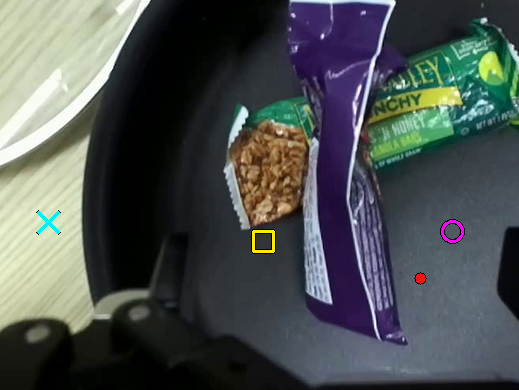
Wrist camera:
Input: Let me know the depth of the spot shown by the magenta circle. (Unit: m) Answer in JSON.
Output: {"value_m": 0.268}
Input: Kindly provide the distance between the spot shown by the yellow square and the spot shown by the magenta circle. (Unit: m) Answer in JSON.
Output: {"value_m": 0.087}
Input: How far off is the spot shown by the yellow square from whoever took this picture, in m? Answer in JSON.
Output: {"value_m": 0.270}
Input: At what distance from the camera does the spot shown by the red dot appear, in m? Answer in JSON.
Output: {"value_m": 0.269}
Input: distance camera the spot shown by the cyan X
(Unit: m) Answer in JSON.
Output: {"value_m": 0.276}
